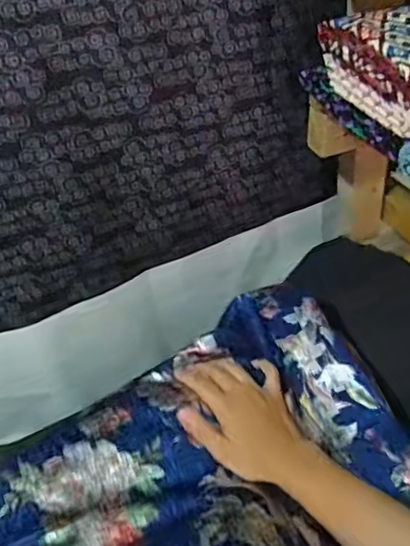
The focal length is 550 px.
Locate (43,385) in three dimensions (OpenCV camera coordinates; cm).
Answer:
(-23.7, 16.1, 86.9)

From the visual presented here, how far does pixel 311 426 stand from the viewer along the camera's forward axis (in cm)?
55.9

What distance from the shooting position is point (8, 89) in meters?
0.540

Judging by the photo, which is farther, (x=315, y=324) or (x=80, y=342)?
(x=80, y=342)

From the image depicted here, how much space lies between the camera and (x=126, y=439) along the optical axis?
533 mm

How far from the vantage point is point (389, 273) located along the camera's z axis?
0.710 m

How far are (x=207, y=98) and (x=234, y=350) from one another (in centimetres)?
30.0

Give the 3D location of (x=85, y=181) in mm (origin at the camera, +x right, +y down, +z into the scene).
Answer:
(-140, -109, 654)

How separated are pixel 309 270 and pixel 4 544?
17.93 inches

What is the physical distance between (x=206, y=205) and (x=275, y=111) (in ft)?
0.525

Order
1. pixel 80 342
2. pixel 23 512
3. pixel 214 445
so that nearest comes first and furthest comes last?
pixel 23 512
pixel 214 445
pixel 80 342

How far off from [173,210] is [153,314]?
18.3 centimetres

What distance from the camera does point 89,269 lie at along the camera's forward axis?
28.89 inches

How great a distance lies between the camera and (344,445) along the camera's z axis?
526 mm

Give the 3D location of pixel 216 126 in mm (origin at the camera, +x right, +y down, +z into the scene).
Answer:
(14, -187, 687)

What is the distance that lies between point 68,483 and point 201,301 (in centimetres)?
40.3

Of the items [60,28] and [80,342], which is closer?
[60,28]

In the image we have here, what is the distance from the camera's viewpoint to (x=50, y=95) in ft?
1.860

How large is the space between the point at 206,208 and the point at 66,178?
207 mm

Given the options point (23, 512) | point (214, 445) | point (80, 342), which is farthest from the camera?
point (80, 342)

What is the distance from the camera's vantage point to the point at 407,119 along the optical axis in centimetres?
48.1

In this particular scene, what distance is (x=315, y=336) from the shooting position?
1.869 feet

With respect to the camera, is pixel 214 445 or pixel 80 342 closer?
pixel 214 445
